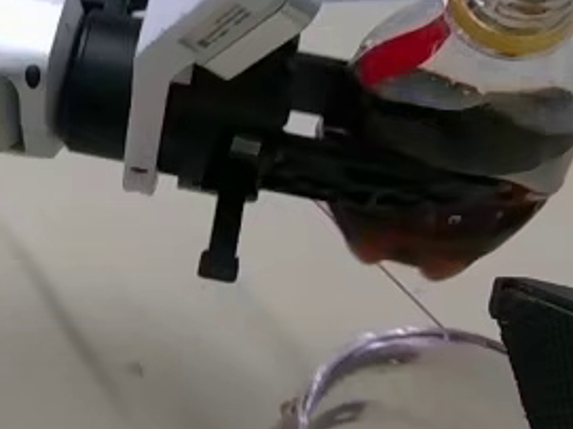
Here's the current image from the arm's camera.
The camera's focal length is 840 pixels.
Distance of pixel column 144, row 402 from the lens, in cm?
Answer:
Maybe 34.7 centimetres.
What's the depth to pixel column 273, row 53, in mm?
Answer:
Its depth is about 236 millimetres.
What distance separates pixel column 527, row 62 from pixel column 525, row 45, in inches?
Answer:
About 0.2 inches apart.
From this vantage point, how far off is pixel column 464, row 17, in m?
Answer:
0.208 metres.
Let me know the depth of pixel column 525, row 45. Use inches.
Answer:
Roughly 8.2 inches from the viewpoint.
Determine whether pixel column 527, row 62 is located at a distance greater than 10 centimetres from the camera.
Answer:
Yes
